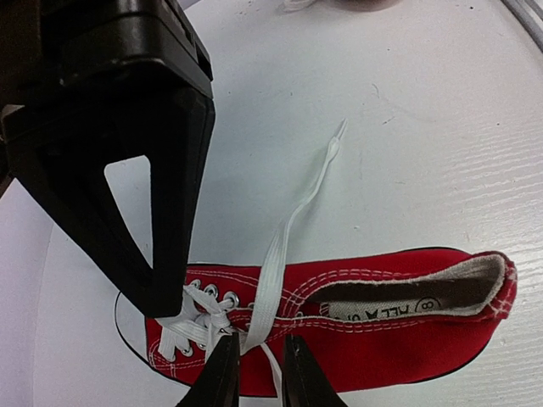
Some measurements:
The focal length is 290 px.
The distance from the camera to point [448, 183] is 0.148 meters.
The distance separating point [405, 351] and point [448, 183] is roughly 0.103 meters.
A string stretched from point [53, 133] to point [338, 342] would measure 0.129 meters.
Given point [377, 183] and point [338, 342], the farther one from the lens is point [377, 183].
